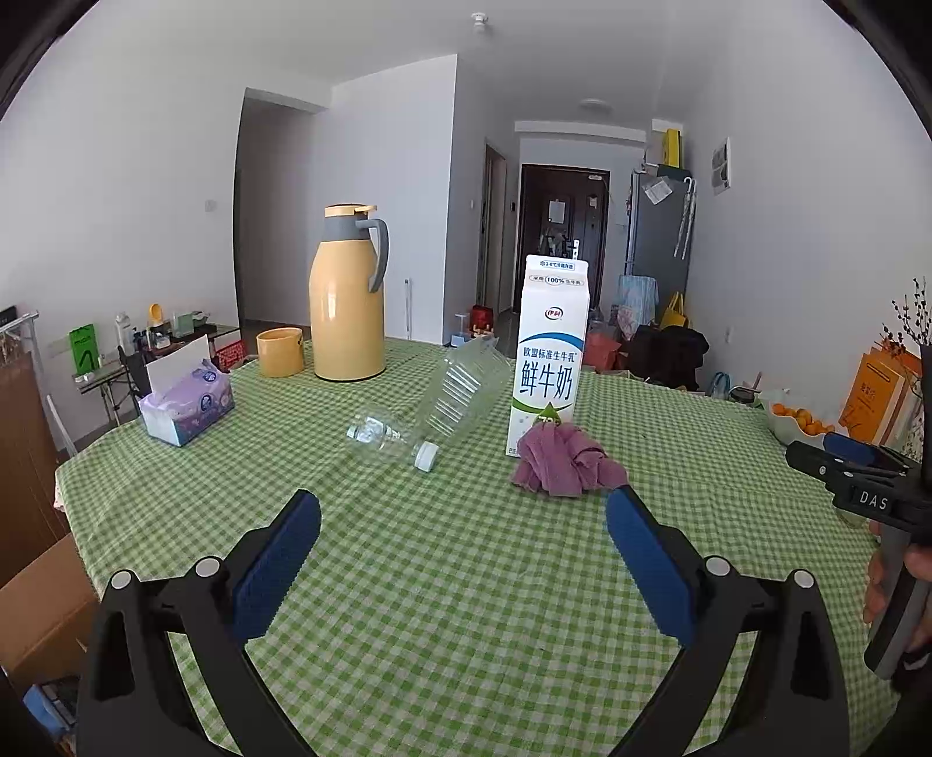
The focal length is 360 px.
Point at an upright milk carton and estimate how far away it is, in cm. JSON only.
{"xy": [548, 356], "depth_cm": 36.3}
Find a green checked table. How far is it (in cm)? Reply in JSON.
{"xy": [466, 583], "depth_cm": 26.3}
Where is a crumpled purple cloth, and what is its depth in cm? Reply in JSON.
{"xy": [562, 460], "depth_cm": 34.7}
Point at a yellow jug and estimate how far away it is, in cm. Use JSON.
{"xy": [348, 297], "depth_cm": 56.8}
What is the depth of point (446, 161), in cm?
249.6
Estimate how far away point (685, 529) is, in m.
0.31
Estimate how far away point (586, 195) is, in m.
4.19
